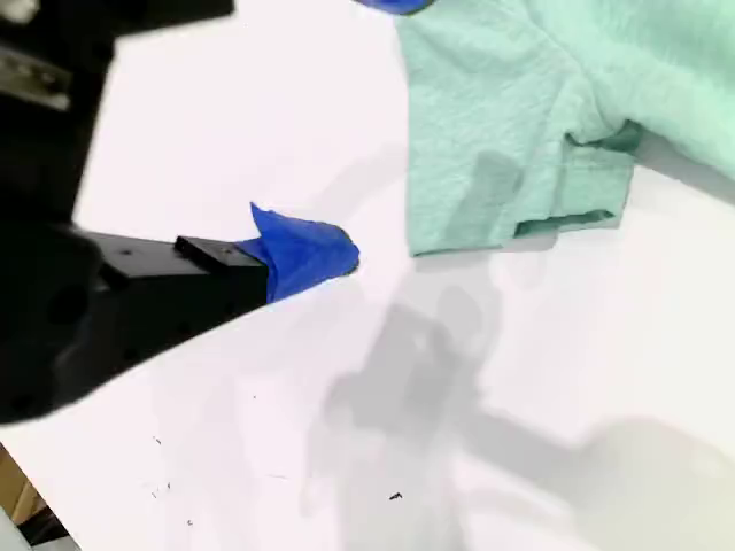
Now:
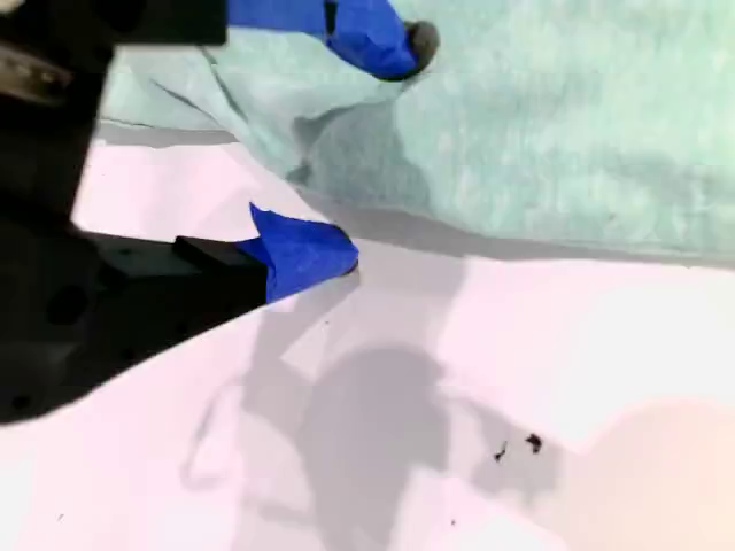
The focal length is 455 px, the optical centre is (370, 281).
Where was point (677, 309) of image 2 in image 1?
out of view
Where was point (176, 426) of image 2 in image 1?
[567, 432]
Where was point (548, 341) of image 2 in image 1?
out of view
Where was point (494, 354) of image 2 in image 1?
out of view
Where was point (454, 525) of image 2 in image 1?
out of view
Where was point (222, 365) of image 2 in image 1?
[661, 377]
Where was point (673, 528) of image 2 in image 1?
out of view
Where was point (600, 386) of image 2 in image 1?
out of view
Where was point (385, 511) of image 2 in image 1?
out of view
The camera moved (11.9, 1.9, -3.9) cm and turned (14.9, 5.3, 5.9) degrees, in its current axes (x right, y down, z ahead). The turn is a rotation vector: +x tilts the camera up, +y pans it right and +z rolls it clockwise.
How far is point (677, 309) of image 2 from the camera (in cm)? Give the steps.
Match in image 1: out of view, so can't triangulate
Depth by eye ~ 8.6 cm
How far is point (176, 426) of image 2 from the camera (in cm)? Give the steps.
Match in image 1: (567, 432)
Lens distortion: small
Without the rotation = (567, 432) rotated by (-14.9, -5.3, -5.9) degrees = (561, 548)
Disparity in x = 561 - 176 = 385 px
Pixels from centre = 561 - 370 = 191 px
Depth = (focal length * move right - pixels from centre * move ahead) / disparity = (455 * 11.9 - 191 * (-3.9)) / 385 = (5414.5 - (-744.9)) / 385 = 6159.4 / 385 = 16.0 cm
